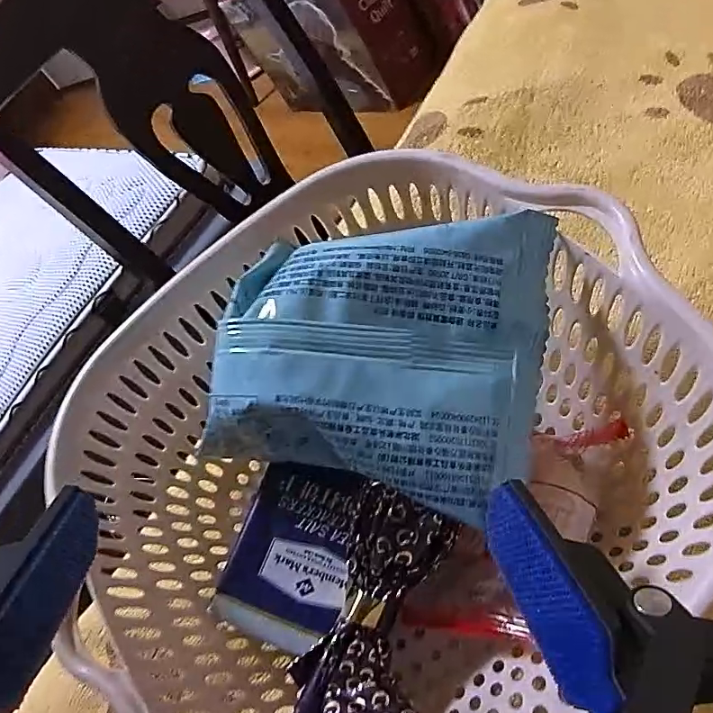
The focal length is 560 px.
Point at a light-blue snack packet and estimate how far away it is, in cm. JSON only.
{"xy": [388, 356], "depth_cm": 12.9}
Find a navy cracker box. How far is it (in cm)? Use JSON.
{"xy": [284, 579], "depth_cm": 15.3}
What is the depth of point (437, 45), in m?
1.65
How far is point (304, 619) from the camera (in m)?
0.15
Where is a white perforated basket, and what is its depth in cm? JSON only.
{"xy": [203, 697], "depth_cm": 12.4}
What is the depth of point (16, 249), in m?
1.56
